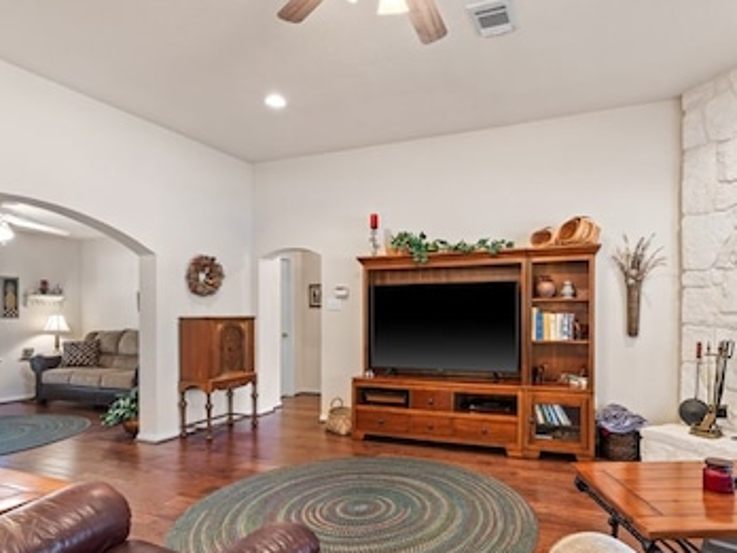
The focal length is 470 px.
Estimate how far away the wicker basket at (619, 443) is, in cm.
359.6
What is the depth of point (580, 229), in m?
3.751
